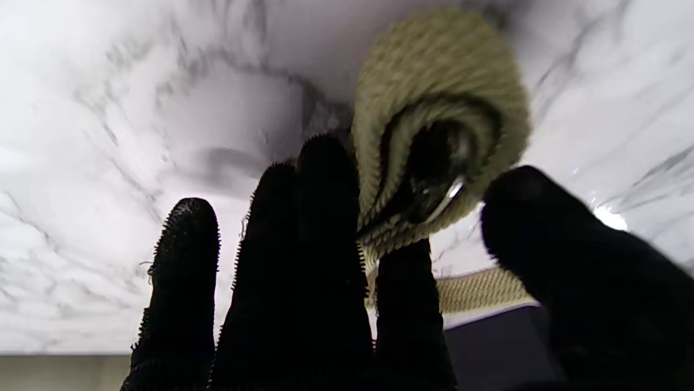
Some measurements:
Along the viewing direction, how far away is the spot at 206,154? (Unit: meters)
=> 0.129 m
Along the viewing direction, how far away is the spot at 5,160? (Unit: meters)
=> 0.114 m
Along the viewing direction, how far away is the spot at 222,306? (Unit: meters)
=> 0.297 m
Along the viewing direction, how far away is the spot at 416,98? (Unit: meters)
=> 0.094 m
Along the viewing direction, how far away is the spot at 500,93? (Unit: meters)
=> 0.095 m
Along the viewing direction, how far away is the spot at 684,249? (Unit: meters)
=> 0.336 m
